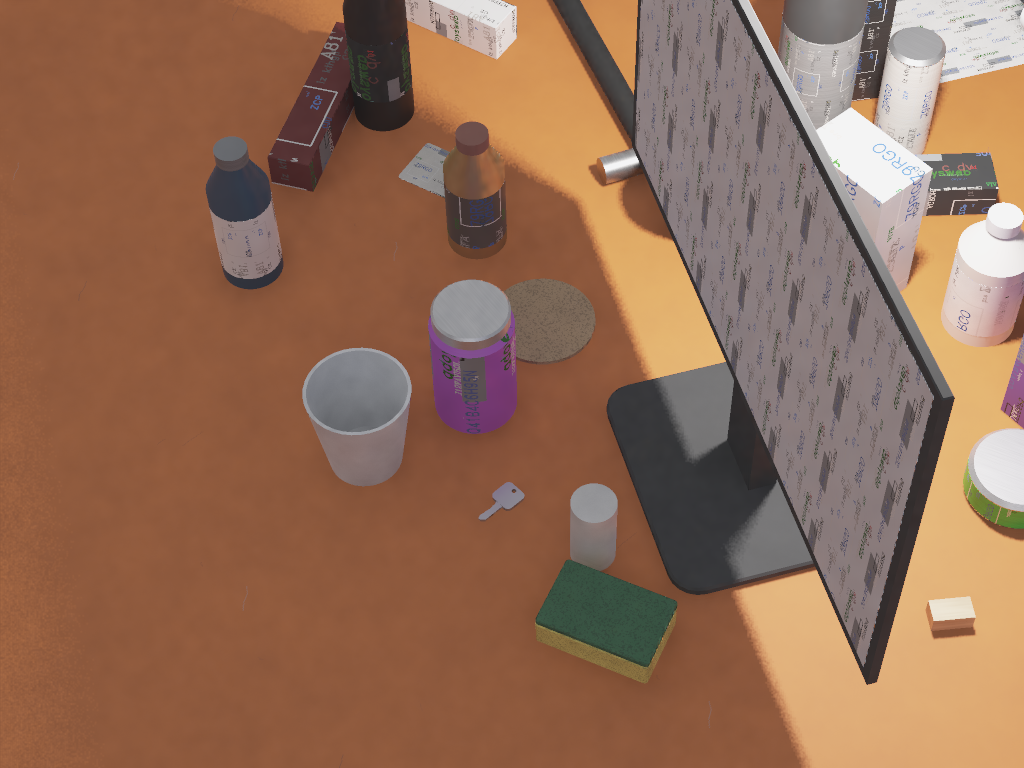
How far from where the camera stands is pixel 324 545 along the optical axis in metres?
1.63

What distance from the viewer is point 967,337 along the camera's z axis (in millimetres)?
1733

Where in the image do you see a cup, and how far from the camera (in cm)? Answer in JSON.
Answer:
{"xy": [360, 406], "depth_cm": 167.7}

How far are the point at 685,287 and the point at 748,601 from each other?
1.110 feet

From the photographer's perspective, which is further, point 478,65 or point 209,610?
point 478,65

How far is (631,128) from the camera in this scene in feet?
6.18

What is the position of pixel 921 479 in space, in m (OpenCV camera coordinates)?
(0.252, 0.059, 1.184)

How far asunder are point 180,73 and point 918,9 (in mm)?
768

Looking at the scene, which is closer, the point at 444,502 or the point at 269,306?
the point at 444,502

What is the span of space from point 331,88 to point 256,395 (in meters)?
0.35

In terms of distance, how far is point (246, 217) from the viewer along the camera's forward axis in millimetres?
1719

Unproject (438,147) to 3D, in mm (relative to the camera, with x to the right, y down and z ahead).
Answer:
(-73, -234, 1901)

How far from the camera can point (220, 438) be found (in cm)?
169.5

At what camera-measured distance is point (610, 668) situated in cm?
154.5

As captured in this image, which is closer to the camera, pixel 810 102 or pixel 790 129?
pixel 790 129

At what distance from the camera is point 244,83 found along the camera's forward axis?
1.96m

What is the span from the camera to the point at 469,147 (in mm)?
1712

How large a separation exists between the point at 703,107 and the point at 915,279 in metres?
0.41
